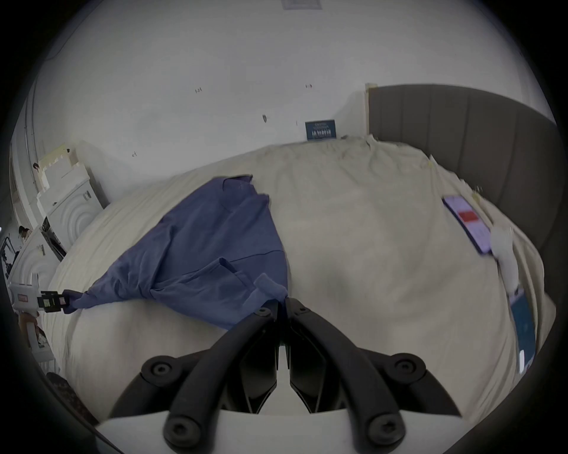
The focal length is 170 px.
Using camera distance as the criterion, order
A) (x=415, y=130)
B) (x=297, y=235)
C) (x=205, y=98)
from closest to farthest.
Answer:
(x=297, y=235) < (x=415, y=130) < (x=205, y=98)

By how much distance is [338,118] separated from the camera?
2.678 ft

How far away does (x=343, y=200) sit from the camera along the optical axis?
0.32 metres

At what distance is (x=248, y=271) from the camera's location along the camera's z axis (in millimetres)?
220

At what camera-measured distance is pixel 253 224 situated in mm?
306

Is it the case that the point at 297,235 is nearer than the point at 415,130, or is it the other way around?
the point at 297,235

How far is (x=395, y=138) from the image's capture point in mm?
541

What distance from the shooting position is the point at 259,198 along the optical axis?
13.97 inches

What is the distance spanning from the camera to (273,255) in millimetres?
239

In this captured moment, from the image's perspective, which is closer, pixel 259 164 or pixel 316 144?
pixel 259 164

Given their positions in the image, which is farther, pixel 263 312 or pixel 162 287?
pixel 162 287

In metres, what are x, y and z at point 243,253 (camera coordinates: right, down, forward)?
(-0.062, 0.040, 0.249)

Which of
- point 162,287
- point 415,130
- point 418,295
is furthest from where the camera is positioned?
point 415,130

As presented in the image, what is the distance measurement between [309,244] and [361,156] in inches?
16.93

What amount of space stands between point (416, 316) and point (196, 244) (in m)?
0.34

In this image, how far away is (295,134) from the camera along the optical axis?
2.882ft

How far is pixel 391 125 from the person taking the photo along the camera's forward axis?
21.34 inches

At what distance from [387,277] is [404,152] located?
503 millimetres

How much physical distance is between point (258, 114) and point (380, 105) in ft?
2.11

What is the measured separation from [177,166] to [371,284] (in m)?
1.21

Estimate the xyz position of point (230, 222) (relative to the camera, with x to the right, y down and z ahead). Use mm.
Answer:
(-102, -9, 308)

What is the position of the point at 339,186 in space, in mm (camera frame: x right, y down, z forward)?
(128, -95, 370)

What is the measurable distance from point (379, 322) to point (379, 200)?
0.24 metres
